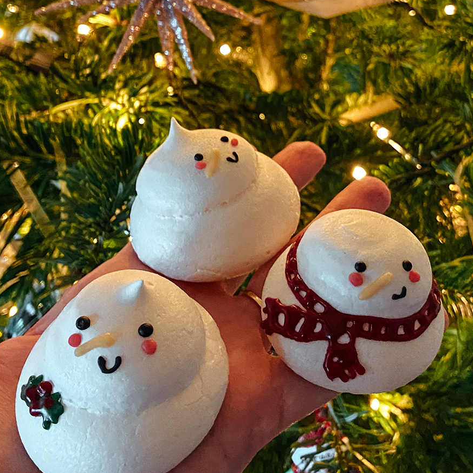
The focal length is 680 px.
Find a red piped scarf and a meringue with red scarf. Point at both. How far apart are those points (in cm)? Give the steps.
Red piped scarf: pixel (339, 323), depth: about 22.5 cm
Meringue with red scarf: pixel (354, 303), depth: about 22.2 cm
Difference across the image: about 0.8 cm
Depth difference = 22.5 - 22.2 = 0.3 cm
Distance = sqrt(difference across the image^2 + depth difference^2) = sqrt(0.8^2 + 0.3^2) = 0.9 cm
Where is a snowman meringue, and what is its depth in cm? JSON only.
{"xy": [121, 383], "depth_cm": 20.4}
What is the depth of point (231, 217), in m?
0.247
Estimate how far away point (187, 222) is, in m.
0.247
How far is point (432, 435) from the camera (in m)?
0.236
